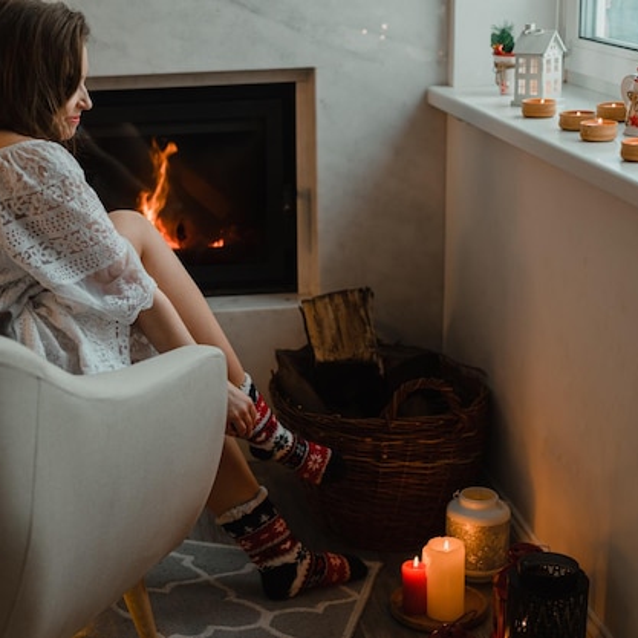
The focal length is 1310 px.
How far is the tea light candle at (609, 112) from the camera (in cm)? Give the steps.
Edge pixels: (595, 111), (626, 111)
Actual size ≈ 5.7 cm
Apparent size = 626 − 595 = 31 px
Depth = focal length × actual size / apparent size = 1310 × 5.7 / 31 = 240.9 cm
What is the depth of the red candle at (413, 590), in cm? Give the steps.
Edge pixels: (413, 556), (416, 617)
Actual size ≈ 10.7 cm
Apparent size = √((416 − 413)² + (617 − 556)²) = 61 px
Depth = focal length × actual size / apparent size = 1310 × 10.7 / 61 = 229.8 cm
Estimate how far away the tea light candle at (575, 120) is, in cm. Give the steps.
Edge pixels: (558, 116), (595, 116)
Actual size ≈ 6.5 cm
Apparent size = 595 − 558 = 37 px
Depth = focal length × actual size / apparent size = 1310 × 6.5 / 37 = 230.1 cm
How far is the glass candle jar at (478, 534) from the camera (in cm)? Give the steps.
Edge pixels: (478, 486), (478, 582)
Actual size ≈ 17.9 cm
Apparent size = 582 − 486 = 96 px
Depth = focal length × actual size / apparent size = 1310 × 17.9 / 96 = 244.3 cm
